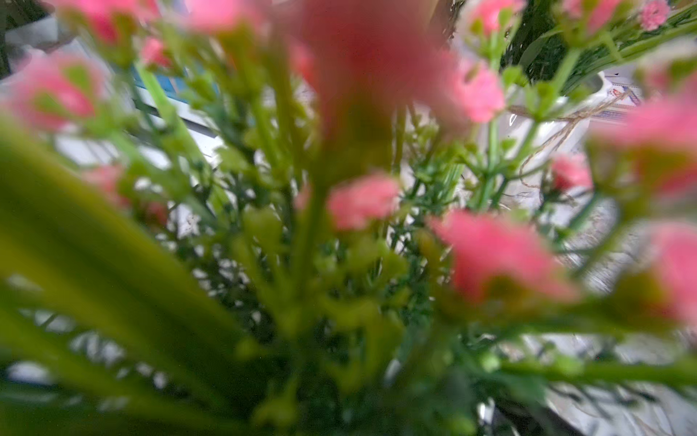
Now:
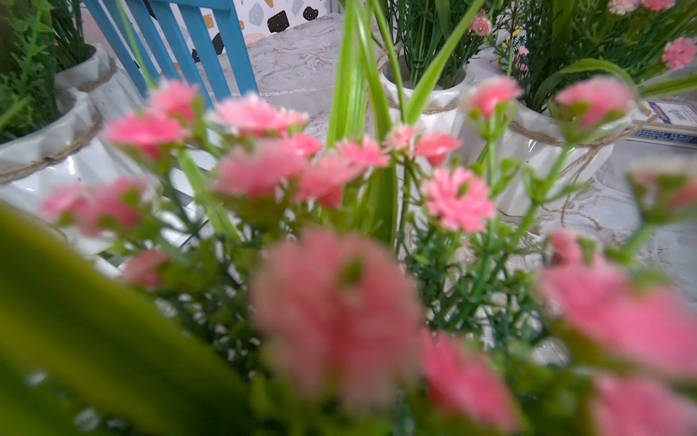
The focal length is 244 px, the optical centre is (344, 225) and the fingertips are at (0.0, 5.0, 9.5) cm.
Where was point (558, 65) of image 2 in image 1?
[538, 35]
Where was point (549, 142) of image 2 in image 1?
[529, 116]
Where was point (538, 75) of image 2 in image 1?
[520, 46]
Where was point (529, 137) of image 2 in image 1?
[510, 110]
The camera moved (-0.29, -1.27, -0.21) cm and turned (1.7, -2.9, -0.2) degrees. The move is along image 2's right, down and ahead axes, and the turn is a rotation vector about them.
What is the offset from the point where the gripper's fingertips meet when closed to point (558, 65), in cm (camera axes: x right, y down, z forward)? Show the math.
Match in image 1: (538, 35)
Lens distortion: small, but non-square pixels can throw off triangulation
Estimated depth ≈ 14.9 cm
Right of the camera ≈ 13.0 cm
Down from the camera ≈ -9.2 cm
From the fingertips = (right, down, depth) - fingertips = (13.0, -9.2, 14.9) - (0.0, 5.0, 9.5) = (13.0, -14.2, 5.4) cm
Between the fingers? no
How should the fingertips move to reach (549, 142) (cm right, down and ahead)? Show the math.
Match in image 1: (529, 116)
Lens distortion: small
With the camera's turn undone = (529, 116) rotated by (-1.7, 2.9, 0.2) degrees = (547, 121)
Disparity in y = 121 - 142 = -21 px
Pixels from centre = 121 - 225 = -104 px
Depth = (focal length · move down - pixels from centre · move ahead) / disparity = (244 · (-1.27) - (-104) · (-0.21)) / (-21) = (-309.88 - 21.84) / (-21) = -331.72 / (-21) = 15.8 cm
Right of the camera ≈ 13.3 cm
Down from the camera ≈ -5.0 cm
From the fingertips = (right, down, depth) - fingertips = (13.3, -5.0, 15.8) - (0.0, 5.0, 9.5) = (13.3, -10.0, 6.3) cm
Between the fingers? no
